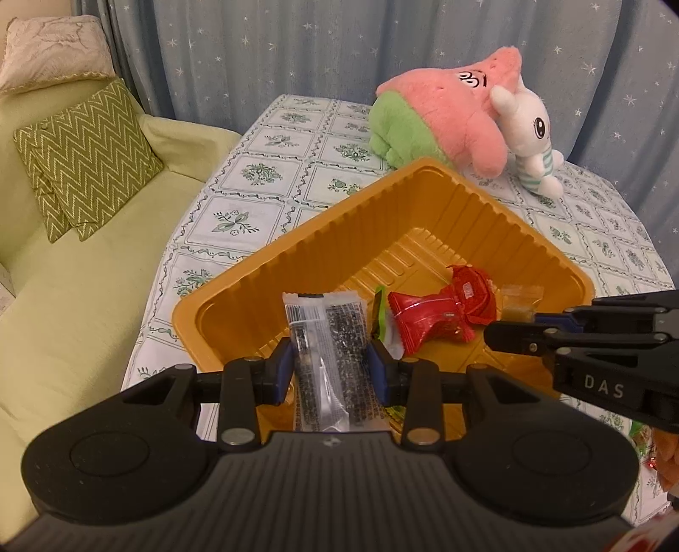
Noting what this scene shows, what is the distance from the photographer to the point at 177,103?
2.993ft

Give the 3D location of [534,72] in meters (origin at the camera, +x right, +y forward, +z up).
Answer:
(0.429, 0.470, 0.415)

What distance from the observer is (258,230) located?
299mm

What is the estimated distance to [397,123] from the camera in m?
0.338

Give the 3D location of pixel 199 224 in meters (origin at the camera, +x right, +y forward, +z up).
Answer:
(-0.134, 0.299, 0.045)

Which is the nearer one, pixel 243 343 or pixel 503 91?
pixel 243 343

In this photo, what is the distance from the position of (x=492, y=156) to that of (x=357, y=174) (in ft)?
0.541

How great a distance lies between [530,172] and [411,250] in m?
0.248

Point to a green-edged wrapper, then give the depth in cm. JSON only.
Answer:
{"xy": [380, 316], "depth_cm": 23.3}

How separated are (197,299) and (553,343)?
0.644ft

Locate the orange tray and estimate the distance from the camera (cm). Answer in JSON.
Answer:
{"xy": [296, 238], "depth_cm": 21.3}

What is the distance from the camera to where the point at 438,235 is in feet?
1.015

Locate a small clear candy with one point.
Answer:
(517, 304)

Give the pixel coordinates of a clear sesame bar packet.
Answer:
(325,339)

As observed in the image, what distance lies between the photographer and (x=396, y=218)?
0.287 meters

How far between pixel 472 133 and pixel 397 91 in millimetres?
106

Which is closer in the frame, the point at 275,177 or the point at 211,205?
the point at 211,205

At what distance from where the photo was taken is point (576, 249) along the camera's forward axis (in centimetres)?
33.5

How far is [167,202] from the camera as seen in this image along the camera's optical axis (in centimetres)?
81.0

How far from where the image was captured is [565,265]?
0.225m

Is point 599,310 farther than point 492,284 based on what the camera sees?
No
